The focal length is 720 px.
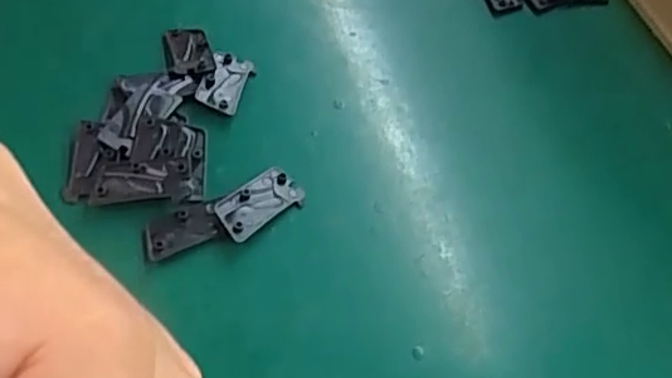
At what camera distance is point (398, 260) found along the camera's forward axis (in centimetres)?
24.6

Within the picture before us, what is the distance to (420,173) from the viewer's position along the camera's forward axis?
0.885ft

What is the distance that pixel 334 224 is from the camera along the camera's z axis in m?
0.25

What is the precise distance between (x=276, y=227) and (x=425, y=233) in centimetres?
5.3

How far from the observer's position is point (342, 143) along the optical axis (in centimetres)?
27.6

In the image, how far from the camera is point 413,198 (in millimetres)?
262

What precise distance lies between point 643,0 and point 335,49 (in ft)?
0.56

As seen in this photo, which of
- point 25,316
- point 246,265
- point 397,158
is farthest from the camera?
point 397,158

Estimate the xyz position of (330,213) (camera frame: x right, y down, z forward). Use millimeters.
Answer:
(-2, 9, 255)

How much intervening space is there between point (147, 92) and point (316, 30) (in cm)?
8.3

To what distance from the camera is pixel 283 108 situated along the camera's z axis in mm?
284

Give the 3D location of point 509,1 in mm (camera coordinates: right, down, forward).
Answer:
(81, -87, 334)

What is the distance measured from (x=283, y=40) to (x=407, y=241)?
110mm

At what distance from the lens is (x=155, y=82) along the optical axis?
27.7cm

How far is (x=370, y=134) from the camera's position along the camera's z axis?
11.04 inches

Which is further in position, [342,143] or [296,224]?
[342,143]

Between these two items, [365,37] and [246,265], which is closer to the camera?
[246,265]

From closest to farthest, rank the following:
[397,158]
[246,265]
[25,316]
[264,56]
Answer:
[25,316]
[246,265]
[397,158]
[264,56]

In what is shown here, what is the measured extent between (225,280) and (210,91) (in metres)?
0.08

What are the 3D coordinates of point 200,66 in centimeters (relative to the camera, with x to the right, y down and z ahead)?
(-5.4, -4.9, 28.6)

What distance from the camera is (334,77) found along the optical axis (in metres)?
0.30

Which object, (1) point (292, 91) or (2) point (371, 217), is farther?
(1) point (292, 91)
